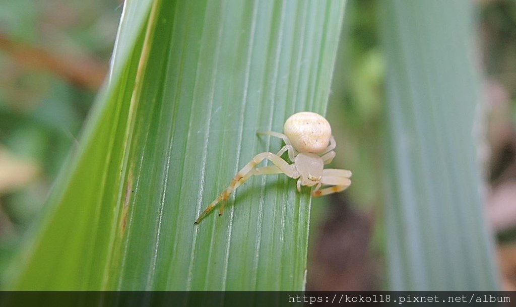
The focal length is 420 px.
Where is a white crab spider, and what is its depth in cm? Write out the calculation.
Pixel: (304, 157)
Edge pixels: (195, 220), (335, 143)
Size in the image = sqrt((335 - 195)^2 + (220 - 143)^2) = 160 px
Physical size: about 1.2 cm
Depth = focal length * physical size / size in the image = 420 * 1.2 / 160 = 3.1 cm
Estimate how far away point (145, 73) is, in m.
0.025
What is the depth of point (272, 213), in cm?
2.7
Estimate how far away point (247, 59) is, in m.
0.029
